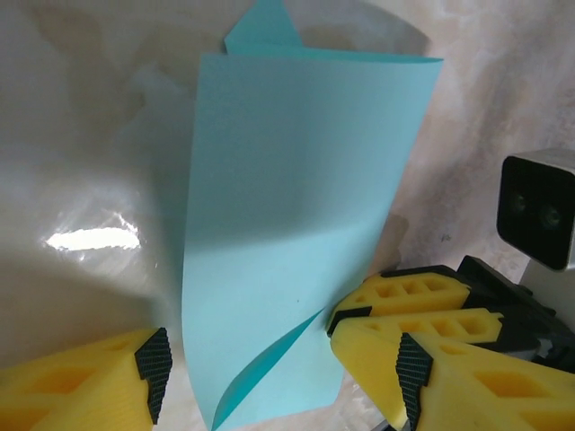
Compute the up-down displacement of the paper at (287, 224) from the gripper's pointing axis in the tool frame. In the wrist camera image, the vertical offset of the paper at (287, 224) from the gripper's pointing line is 0.9in up.
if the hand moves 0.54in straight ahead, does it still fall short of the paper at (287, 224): Yes.
